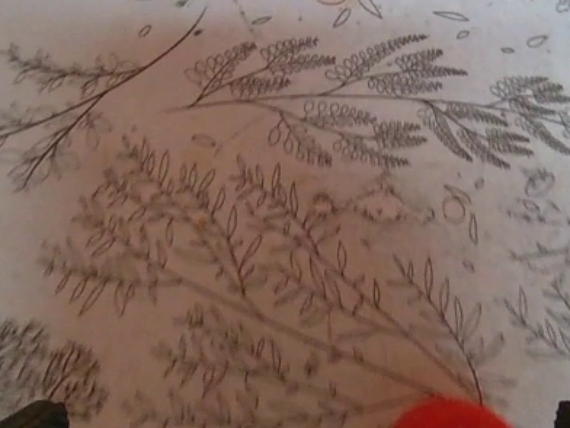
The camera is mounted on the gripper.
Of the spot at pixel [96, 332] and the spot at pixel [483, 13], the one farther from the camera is the spot at pixel [483, 13].
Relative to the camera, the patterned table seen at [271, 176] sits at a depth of 14 cm.
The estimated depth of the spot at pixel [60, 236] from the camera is 13 cm.
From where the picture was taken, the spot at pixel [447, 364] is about 13 cm away.
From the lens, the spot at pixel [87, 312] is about 13 cm away.
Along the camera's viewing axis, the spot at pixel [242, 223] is 13 cm out.
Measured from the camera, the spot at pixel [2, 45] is 15 cm away.
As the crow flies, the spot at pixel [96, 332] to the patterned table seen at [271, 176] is 5 cm.
